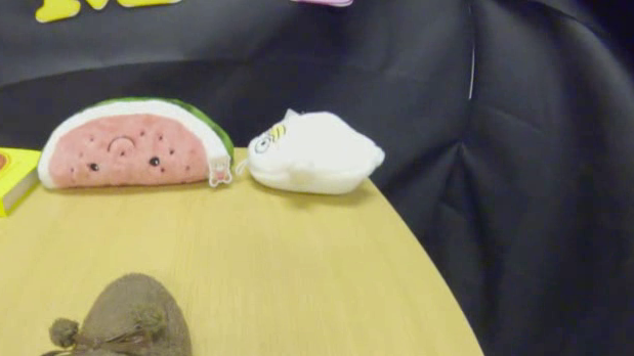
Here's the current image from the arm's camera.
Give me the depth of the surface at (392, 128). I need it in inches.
The camera is 33.1 in from the surface at (392, 128).
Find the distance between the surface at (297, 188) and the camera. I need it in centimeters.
About 49.8 cm.
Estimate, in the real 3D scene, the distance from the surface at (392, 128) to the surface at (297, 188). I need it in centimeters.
Roughly 45.0 cm in a straight line.
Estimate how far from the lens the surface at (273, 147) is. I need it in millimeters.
Roughly 471 mm from the viewpoint.
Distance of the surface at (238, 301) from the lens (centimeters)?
I'd say 29.2 cm.
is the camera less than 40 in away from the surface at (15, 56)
yes
